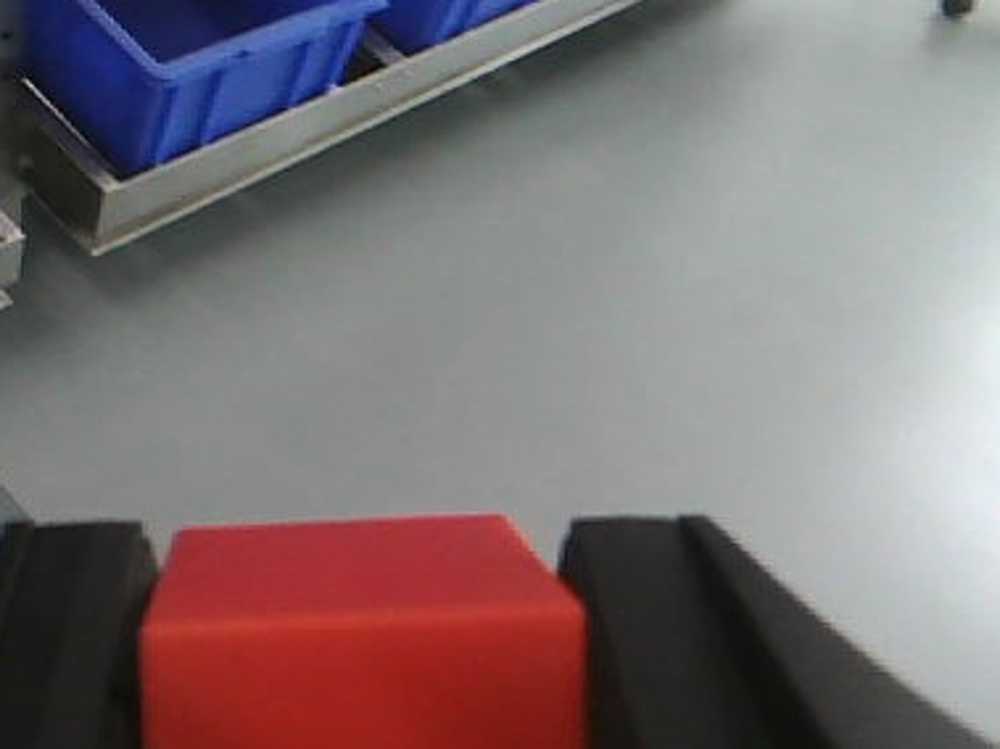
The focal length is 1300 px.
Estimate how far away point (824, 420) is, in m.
1.618
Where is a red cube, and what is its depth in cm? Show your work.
Location: (365, 687)
Opposite edges: (144, 726), (582, 722)
Size in the image = sqrt((582 - 144)**2 + (726 - 722)**2) = 438 px
Real size ~ 3.2 cm
Depth = focal length * real size / size in the image = 1300 * 3.2 / 438 = 9.5 cm
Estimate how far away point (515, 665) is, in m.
0.097
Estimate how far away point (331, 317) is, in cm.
159.8
